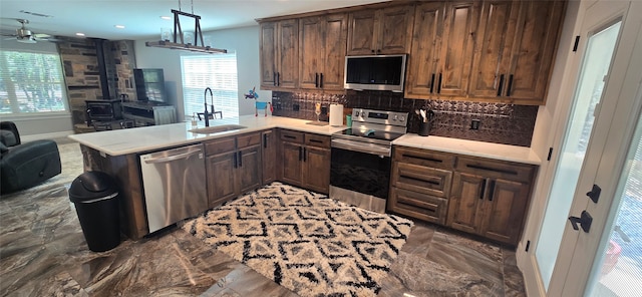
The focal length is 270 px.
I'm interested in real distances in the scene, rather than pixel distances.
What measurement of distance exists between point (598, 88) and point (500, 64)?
128 cm

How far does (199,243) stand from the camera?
2.53 meters

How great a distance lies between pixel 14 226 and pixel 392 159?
397 cm

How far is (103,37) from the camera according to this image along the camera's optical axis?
6.58 meters

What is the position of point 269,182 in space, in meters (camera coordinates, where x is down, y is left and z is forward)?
(0.48, 0.73, 3.86)

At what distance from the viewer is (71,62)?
6.73 meters

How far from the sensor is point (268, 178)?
12.6ft

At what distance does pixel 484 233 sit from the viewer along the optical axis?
8.68 feet

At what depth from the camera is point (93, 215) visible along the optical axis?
89.6 inches

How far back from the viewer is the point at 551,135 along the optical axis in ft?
6.74

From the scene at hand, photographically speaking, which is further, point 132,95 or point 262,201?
point 132,95

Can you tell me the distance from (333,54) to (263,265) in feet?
8.47

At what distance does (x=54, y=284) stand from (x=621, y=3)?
3791 millimetres

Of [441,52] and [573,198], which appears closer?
[573,198]

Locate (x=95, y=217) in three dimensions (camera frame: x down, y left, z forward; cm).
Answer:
(57, 188, 228)

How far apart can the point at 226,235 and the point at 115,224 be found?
94cm

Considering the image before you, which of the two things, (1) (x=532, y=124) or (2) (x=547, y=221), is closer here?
(2) (x=547, y=221)

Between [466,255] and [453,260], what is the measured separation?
176 millimetres

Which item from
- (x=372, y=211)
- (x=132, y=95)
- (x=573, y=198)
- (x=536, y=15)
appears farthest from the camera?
(x=132, y=95)

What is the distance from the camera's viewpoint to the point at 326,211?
10.5ft

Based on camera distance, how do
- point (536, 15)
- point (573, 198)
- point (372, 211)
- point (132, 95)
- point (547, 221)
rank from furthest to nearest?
point (132, 95), point (372, 211), point (536, 15), point (547, 221), point (573, 198)

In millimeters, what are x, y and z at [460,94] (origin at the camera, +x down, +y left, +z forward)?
(-551, -1436, 2799)

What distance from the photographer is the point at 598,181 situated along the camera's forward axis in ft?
3.76
